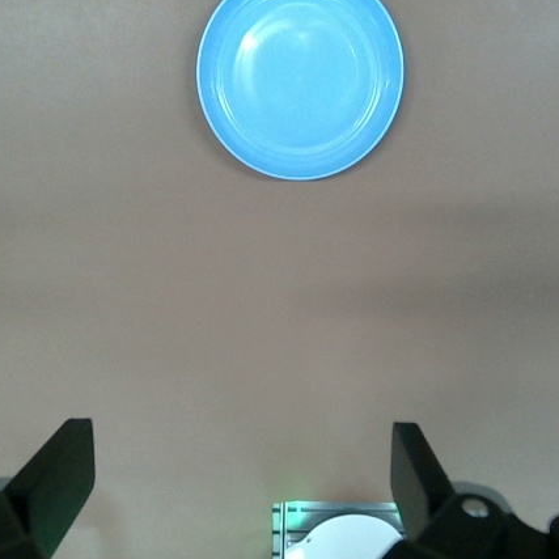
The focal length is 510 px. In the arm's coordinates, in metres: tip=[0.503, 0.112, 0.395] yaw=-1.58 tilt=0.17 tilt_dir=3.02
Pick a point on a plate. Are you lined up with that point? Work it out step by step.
Plate: at (299, 64)
Going straight down, the gripper lands at: (273, 197)
Gap right in the picture ≈ 0.028 m
Gap up in the picture ≈ 0.134 m
Picture right, in the arm's axes = (cos(yaw), sin(yaw)) = (cos(-1.58), sin(-1.58)) = (-0.009, -1.000)
Picture up, in the arm's axes = (-sin(yaw), cos(yaw)) = (1.000, -0.009)
Move = gap right · picture right + gap up · picture up = 0.028 · (-0.009, -1.000) + 0.134 · (1.000, -0.009) = (0.134, -0.029) m
Goal = tip + move = (0.503, 0.112) + (0.134, -0.029) = (0.637, 0.083) m
Length of the move = √(0.134² + (-0.029)²) = 0.137 m
Lined up (within 0.02 m)? 0.137 ≥ 0.02, so no
